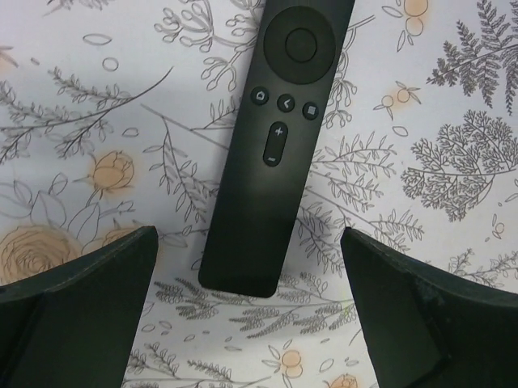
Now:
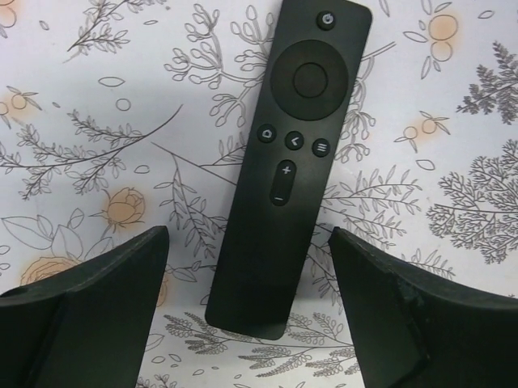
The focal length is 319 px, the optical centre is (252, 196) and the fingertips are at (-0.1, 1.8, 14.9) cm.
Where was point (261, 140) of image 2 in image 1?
[254, 102]
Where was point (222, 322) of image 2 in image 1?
[214, 284]
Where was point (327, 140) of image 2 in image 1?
[316, 103]
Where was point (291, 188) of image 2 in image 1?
[283, 149]
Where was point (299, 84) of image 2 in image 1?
[290, 48]
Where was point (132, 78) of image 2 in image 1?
[119, 37]
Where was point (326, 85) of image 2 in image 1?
[316, 50]
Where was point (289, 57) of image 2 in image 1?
[281, 22]
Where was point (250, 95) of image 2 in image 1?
[241, 60]
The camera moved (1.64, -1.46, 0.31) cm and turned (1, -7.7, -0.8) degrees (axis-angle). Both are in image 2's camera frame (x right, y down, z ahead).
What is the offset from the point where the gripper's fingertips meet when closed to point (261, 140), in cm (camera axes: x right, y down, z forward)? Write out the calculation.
In image 1: (254, 102)
Lens distortion: small
With the camera's turn undone = (254, 102) rotated by (-1, 7.7, 0.8) degrees = (298, 107)
Parallax in x = 298 - 261 = 37 px
Pixels from centre = 298 - 252 = 46 px
Depth = (focal length · move right - pixels from centre · move ahead) / parallax = (319 · 1.64 - 46 · 0.31) / 37 = (523.16 - 14.26) / 37 = 508.9 / 37 = 13.8 cm
Right of the camera = (x - centre x) · depth / focal length = (261 - 252) · 13.8 / 319 = 0.4 cm
Down from the camera = (y - centre y) · depth / focal length = (140 - 196) · 13.8 / 319 = -2.4 cm
From the fingertips = (right, down, depth) - fingertips = (0.4, -2.4, 13.8) - (-0.1, 1.8, 14.9) = (0.5, -4.2, -1.1) cm
Between the fingers? no
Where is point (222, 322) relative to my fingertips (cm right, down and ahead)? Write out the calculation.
In image 1: (214, 284)
Lens distortion: small
With the camera's turn undone = (214, 284) rotated by (-1, 7.7, 0.8) degrees = (256, 289)
Parallax in x = 256 - 222 = 34 px
Pixels from centre = 256 - 252 = 4 px
Depth = (focal length · move right - pixels from centre · move ahead) / parallax = (319 · 1.64 - 4 · 0.31) / 34 = (523.16 - 1.24) / 34 = 521.92 / 34 = 15.4 cm
Right of the camera = (x - centre x) · depth / focal length = (222 - 252) · 15.4 / 319 = -1.4 cm
Down from the camera = (y - centre y) · depth / focal length = (322 - 196) · 15.4 / 319 = 6.1 cm
From the fingertips = (right, down, depth) - fingertips = (-1.4, 6.1, 15.4) - (-0.1, 1.8, 14.9) = (-1.3, 4.3, 0.5) cm
Between the fingers? no
